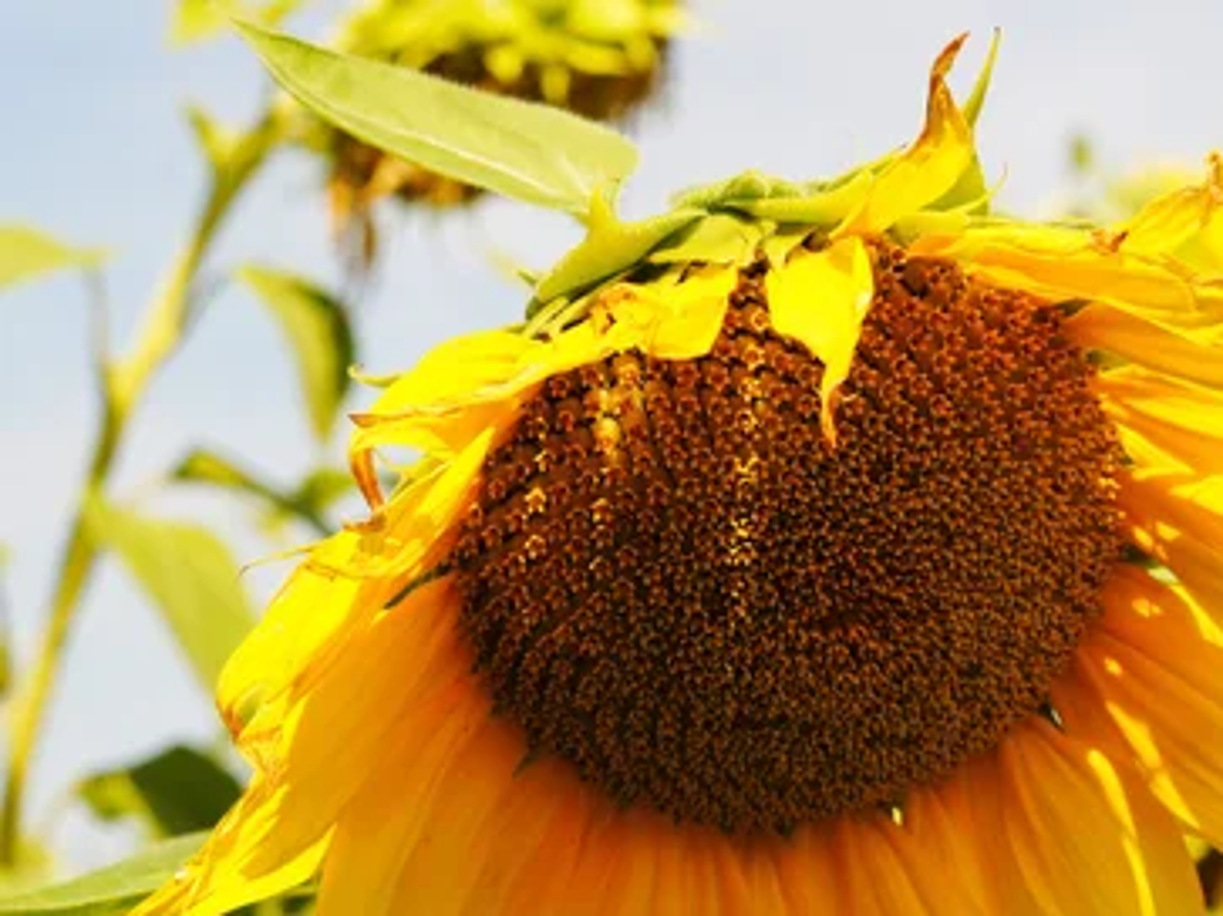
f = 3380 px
the green leaf @ (453, 126) → the brown seed disc @ (796, 553) length	11 centimetres
the green leaf @ (453, 126) camera distance	64 centimetres
lens-to-spot at pixel (810, 570) distance	67 centimetres
camera range to the brown seed disc @ (796, 553)	67 centimetres
